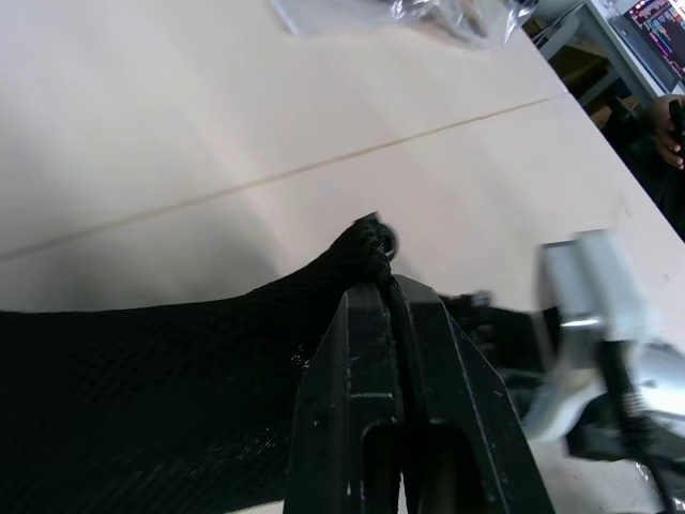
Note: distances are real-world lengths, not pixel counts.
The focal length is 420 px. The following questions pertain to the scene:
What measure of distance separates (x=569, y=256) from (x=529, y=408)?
6.3 centimetres

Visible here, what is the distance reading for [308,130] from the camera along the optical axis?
0.972ft

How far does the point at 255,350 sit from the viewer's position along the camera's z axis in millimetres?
106

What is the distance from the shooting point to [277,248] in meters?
0.242

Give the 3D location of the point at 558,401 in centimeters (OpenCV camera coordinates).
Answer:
(7.7, 5.1, 14.9)

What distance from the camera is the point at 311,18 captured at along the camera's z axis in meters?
0.354

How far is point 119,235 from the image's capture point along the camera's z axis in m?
0.201

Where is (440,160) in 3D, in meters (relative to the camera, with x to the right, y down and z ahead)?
(0.083, -0.084, 0.359)

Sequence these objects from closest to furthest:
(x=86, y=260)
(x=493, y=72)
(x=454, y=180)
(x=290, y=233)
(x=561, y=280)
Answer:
(x=561, y=280) → (x=86, y=260) → (x=290, y=233) → (x=454, y=180) → (x=493, y=72)

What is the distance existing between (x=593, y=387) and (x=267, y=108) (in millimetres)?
246

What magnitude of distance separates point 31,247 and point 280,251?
0.117 metres

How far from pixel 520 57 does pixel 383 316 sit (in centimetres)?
59.3

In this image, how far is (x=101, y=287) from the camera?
0.187 metres

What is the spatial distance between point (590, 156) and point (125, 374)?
0.577 metres

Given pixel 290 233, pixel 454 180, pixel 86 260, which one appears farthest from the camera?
pixel 454 180

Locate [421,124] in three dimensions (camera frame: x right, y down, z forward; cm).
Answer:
(6.9, -11.7, 36.8)

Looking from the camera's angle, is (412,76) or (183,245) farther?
(412,76)

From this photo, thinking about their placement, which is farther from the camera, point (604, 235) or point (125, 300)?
point (125, 300)

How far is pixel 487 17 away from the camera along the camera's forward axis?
0.540m

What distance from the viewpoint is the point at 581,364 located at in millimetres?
133

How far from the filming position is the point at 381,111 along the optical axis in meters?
0.348

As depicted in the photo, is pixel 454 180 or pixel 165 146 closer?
pixel 165 146

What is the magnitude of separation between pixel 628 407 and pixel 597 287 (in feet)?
0.114
